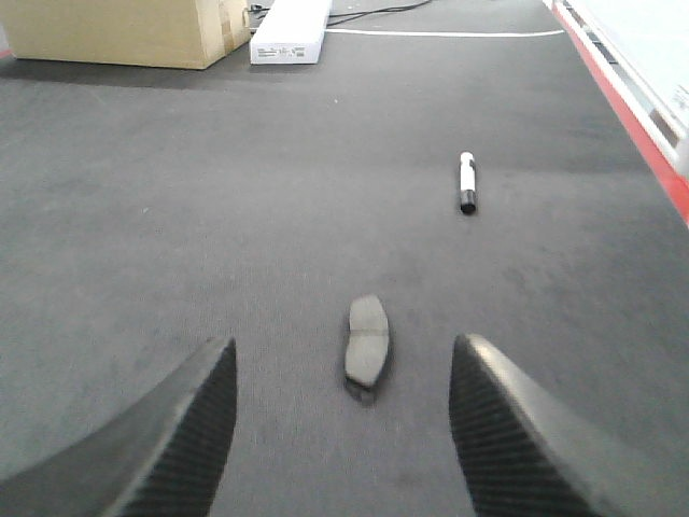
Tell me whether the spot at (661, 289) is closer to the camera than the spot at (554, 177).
Yes.
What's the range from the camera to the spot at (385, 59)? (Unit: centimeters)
113 centimeters.
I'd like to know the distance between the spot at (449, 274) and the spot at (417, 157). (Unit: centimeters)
26 centimeters.
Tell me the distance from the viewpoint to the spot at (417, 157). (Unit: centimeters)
74 centimeters.
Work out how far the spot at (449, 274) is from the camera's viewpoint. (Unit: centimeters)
53 centimeters.
